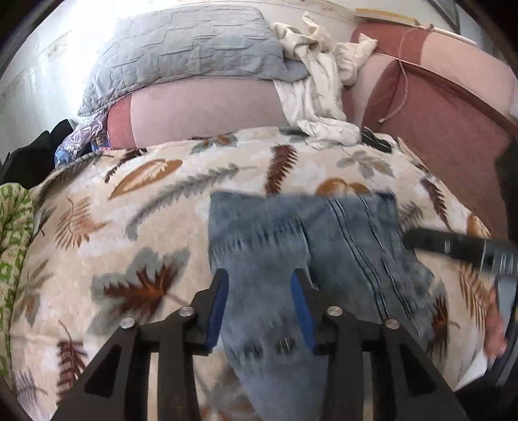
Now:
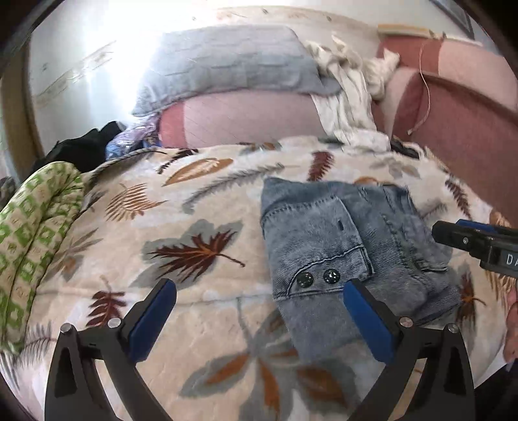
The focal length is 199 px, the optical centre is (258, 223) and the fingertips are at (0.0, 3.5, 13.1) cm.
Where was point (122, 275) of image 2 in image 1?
[77, 319]
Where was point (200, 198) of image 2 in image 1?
[145, 217]
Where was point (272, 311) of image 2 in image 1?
[226, 364]
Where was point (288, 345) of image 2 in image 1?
[244, 398]
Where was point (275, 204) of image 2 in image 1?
[222, 235]
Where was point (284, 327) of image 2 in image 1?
[239, 382]
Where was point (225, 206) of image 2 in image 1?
[171, 227]
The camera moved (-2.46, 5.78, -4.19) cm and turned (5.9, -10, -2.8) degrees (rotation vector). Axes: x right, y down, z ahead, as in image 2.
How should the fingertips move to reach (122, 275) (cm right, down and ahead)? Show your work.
Match in image 1: (77, 319)
Lens distortion: too large to triangulate
Estimated depth ≈ 21.6 cm
Right of the camera ≈ -18.3 cm
Down from the camera ≈ 7.0 cm
From the fingertips = (right, down, depth) − fingertips = (-18.3, 7.0, 21.6) − (0.0, 3.5, 13.1) = (-18.3, 3.5, 8.5) cm
Between the fingers? no
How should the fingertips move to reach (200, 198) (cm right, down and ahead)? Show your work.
Match in image 1: (145, 217)
Lens distortion: significant, but it mostly cancels in the depth
Corrected for the turn = (145, 217) rotated by (-5.9, 10, 2.8) degrees = (187, 233)
Disparity in y = 233 − 198 = 35 px
Pixels from centre = 233 − 223 = 10 px
Depth = (focal length × move down − pixels from centre × move ahead) / disparity = (199 × 5.78 − 10 × (-4.19)) / 35 = (1150.22 − (-41.9)) / 35 = 1192.12 / 35 = 34.1 cm
Right of the camera ≈ -10.2 cm
Down from the camera ≈ -4.3 cm
From the fingertips = (right, down, depth) − fingertips = (-10.2, -4.3, 34.1) − (0.0, 3.5, 13.1) = (-10.2, -7.8, 21.0) cm
Between the fingers? no
